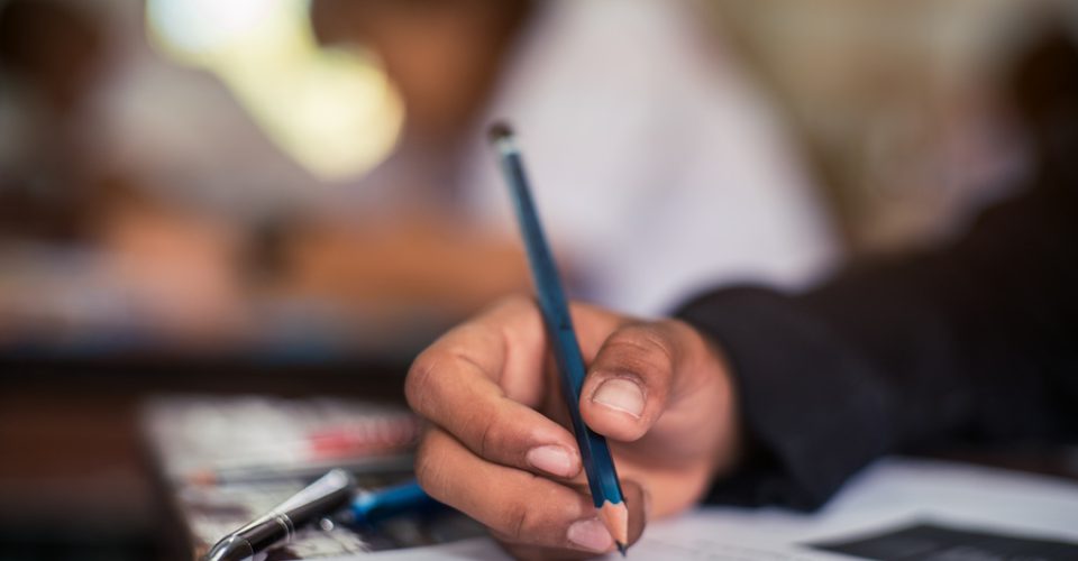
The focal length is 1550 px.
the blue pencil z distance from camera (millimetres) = 536
